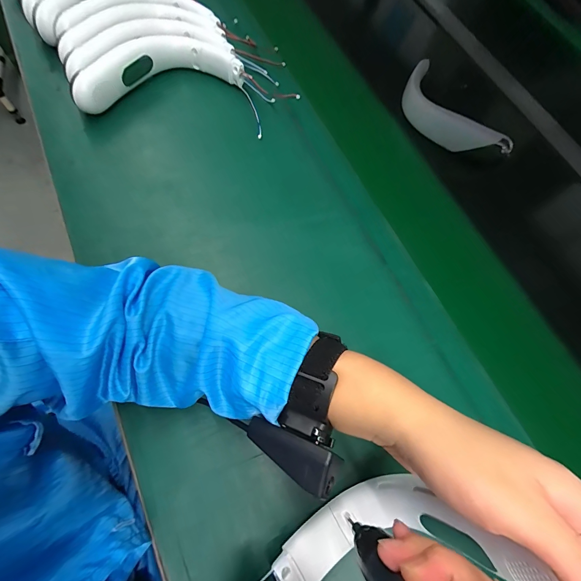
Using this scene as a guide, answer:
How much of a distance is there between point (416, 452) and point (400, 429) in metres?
0.014

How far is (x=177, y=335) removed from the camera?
23.6 centimetres

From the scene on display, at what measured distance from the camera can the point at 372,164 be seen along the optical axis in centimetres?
57.0

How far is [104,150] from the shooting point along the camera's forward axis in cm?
42.9

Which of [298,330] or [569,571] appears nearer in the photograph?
[569,571]

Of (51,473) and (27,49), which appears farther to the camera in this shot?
(27,49)

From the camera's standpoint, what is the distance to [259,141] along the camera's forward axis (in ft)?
1.528

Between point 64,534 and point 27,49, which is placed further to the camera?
point 27,49

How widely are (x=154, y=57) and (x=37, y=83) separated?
0.167m

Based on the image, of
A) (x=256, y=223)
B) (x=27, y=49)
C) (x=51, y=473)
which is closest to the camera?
(x=51, y=473)

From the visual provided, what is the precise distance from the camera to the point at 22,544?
0.589ft

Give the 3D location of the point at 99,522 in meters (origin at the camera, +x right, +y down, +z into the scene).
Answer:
(-0.148, 0.179, 0.238)

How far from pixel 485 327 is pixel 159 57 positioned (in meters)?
0.833

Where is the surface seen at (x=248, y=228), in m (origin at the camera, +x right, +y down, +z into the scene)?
(-0.055, -0.082, 0.406)

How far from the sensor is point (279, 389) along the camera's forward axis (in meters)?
0.208

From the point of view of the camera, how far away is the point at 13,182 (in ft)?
4.002

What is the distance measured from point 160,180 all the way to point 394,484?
1.491 ft

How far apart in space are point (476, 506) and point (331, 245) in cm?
32.2

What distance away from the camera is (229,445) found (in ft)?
1.007

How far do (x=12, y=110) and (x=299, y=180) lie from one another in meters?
1.538

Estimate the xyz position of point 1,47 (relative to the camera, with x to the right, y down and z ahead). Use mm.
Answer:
(-1102, -925, 1173)

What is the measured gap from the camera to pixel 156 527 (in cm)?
27.6

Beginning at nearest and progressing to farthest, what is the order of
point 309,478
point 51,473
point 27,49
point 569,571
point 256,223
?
point 569,571
point 309,478
point 51,473
point 256,223
point 27,49
